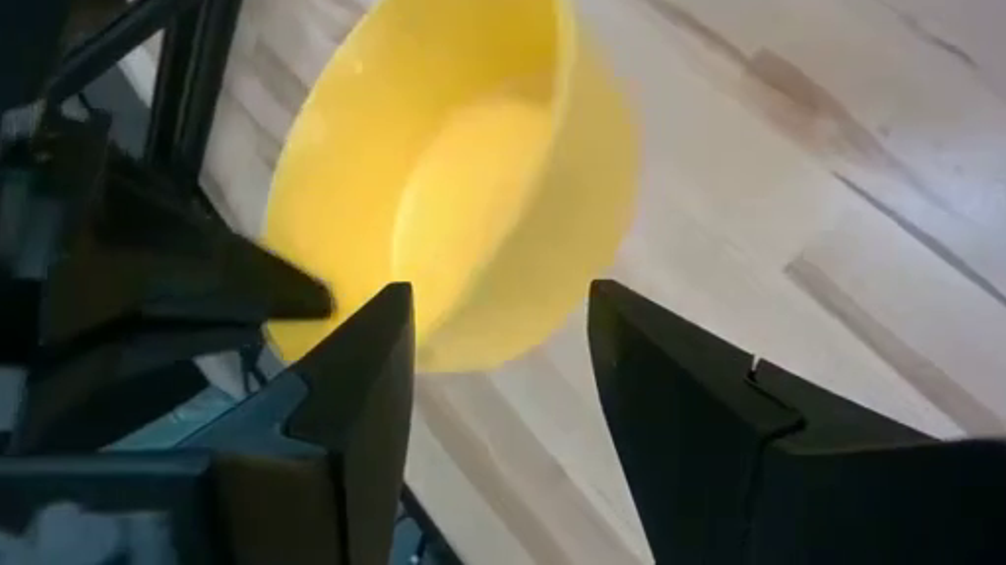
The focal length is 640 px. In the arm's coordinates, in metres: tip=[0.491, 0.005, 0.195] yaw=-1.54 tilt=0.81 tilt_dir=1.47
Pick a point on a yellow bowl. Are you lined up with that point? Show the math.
Yellow bowl: at (453, 180)
Going straight down, the gripper lands at: (856, 168)
Error right in the image: about -0.070 m
Error up in the image: about 0.005 m
Image right, in the arm's axes = (cos(yaw), sin(yaw)) = (cos(-1.54), sin(-1.54)) = (0.031, -1.000)
Image up, in the arm's axes = (-sin(yaw), cos(yaw)) = (1.000, 0.031)
Move = error right * image right + error up * image up = -0.070 * (0.031, -1.000) + 0.005 * (1.000, 0.031) = (0.003, 0.070) m
New position = tip + move = (0.491, 0.005) + (0.003, 0.070) = (0.494, 0.075) m
Distance to move = sqrt(0.003^2 + 0.070^2) = 0.070 m
Lined up (within 0.02 m)? 0.070 >= 0.02, so no
